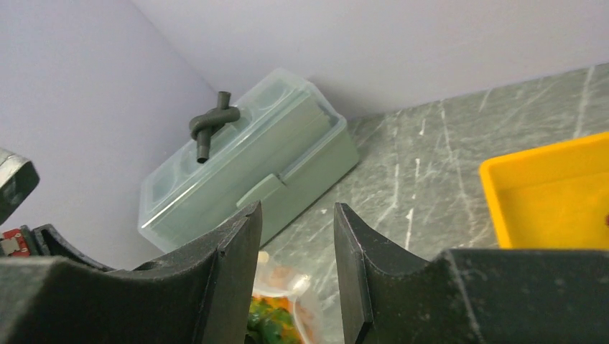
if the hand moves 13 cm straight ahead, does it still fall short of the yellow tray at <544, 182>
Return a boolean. true
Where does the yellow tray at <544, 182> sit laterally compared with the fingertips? 333 mm to the right
